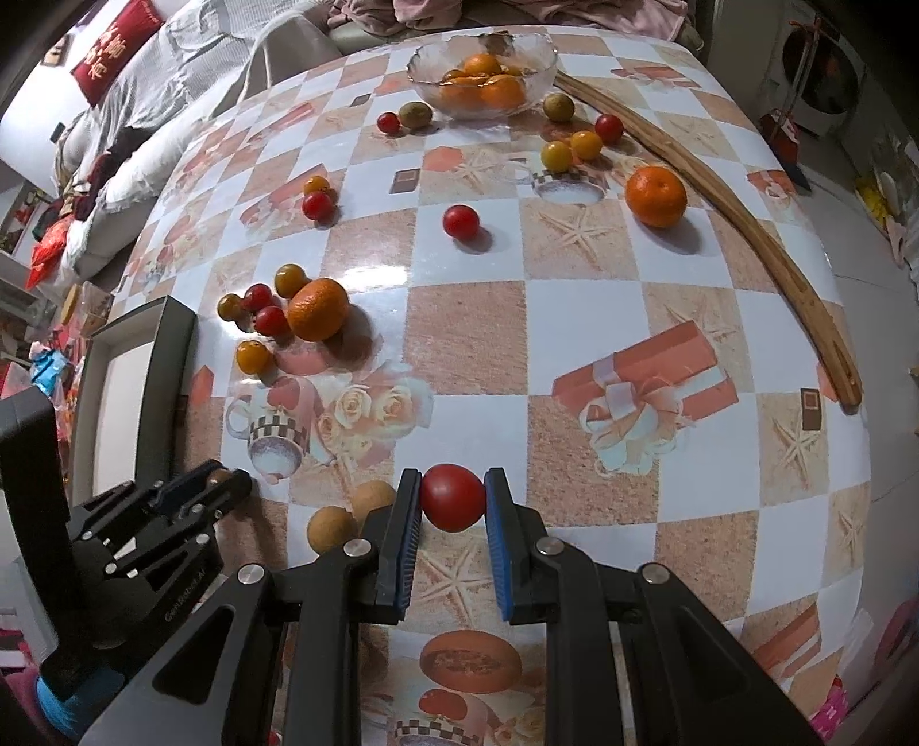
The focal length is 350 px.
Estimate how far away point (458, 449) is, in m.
0.170
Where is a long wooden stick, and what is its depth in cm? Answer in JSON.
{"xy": [643, 128], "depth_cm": 18.0}
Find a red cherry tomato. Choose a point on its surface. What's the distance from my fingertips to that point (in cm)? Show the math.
Where the fingertips would meet: at (453, 489), depth ~ 12.9 cm
Red cherry tomato: at (451, 490), depth ~ 10.7 cm
Forward = object depth - fingertip depth = 10.7 - 12.9 = -2.2 cm
Right of the fingertips ~ -0.1 cm
Down from the fingertips ~ -0.6 cm
Distance = sqrt(forward**2 + right**2 + down**2) = sqrt((-2.2)**2 + (-0.1)**2 + (-0.6)**2) = 2.3 cm
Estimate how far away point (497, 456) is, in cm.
16.5
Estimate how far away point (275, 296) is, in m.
0.219
